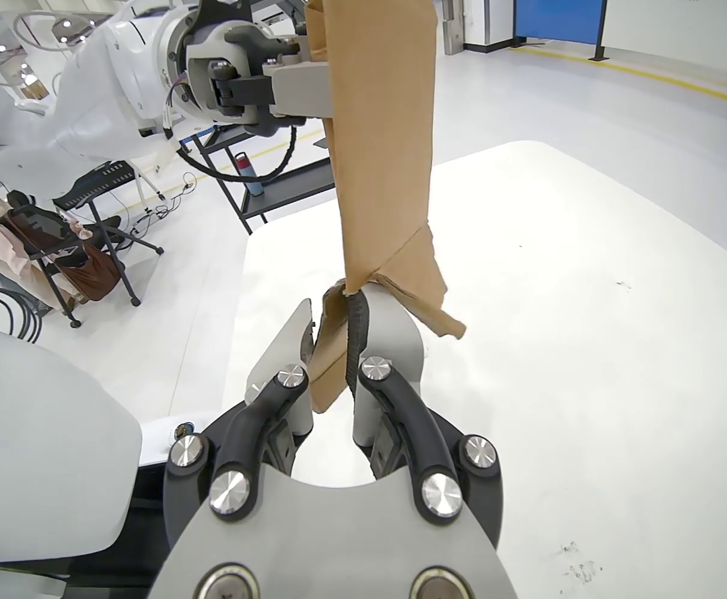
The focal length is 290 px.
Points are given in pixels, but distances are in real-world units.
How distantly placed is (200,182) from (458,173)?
9.447ft

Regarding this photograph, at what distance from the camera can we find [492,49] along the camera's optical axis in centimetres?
338.9

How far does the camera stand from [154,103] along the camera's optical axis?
0.223m

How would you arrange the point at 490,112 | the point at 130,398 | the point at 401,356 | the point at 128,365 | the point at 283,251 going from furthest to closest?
the point at 490,112 > the point at 128,365 > the point at 130,398 > the point at 283,251 > the point at 401,356

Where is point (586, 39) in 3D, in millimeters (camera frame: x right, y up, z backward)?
(2034, 2350, -2432)

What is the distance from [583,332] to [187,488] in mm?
335

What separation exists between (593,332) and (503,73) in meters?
3.570

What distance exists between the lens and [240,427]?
6.8 centimetres

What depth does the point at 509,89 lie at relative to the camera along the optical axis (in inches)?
96.44

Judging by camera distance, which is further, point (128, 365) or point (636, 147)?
point (636, 147)

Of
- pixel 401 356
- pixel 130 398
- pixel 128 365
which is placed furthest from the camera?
pixel 128 365

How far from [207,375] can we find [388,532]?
4.183ft

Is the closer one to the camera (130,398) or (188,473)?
(188,473)

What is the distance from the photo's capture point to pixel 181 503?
60mm

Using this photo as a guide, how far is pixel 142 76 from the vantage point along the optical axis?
204 millimetres

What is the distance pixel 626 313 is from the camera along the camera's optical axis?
0.283m

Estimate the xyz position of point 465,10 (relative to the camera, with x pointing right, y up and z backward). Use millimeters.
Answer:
(1256, 3538, -3319)

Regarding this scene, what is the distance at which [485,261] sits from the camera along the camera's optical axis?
1.223 feet

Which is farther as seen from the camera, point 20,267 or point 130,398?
point 20,267

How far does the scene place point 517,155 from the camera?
0.520 meters

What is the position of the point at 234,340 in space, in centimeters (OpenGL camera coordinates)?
(-18.4, -5.8, -38.6)

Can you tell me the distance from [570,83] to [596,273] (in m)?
2.969

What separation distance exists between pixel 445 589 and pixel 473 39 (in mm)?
4949
